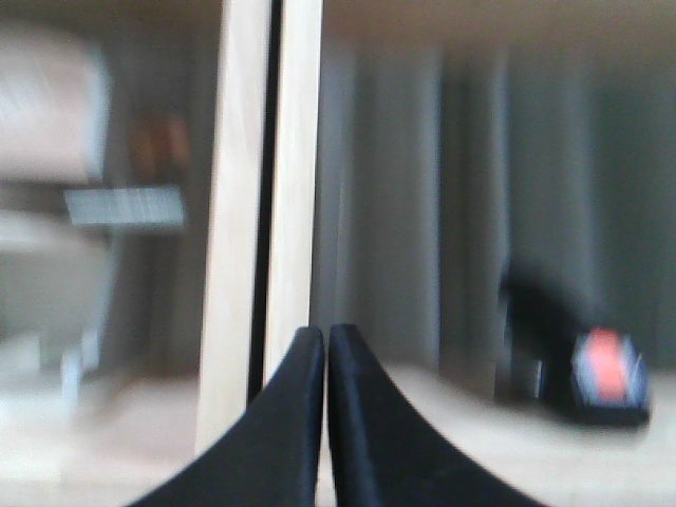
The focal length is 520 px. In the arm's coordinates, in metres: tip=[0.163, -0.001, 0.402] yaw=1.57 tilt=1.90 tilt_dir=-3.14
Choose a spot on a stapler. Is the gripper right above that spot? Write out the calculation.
Stapler: at (590, 370)
Where the gripper would land: (326, 358)
Offset right in the picture ≈ 0.149 m
Offset up in the picture ≈ 0.156 m, after correcting for the viewing angle (in raw pixels, the point is below the landing spot)
Picture right, in the arm's axes = (cos(yaw), sin(yaw)) = (cos(1.57), sin(1.57)) = (0.001, 1.000)
Picture up, in the arm's axes = (-sin(yaw), cos(yaw)) = (-1.000, 0.001)
Move = offset right * picture right + offset up * picture up = 0.149 * (0.001, 1.000) + 0.156 * (-1.000, 0.001) = (-0.156, 0.149) m
Goal = tip + move = (0.163, -0.001) + (-0.156, 0.149) = (0.007, 0.148) m
Distance to move = sqrt((-0.156)^2 + 0.149^2) = 0.216 m
Lined up (within 0.02 m)? 0.216 >= 0.02, so no
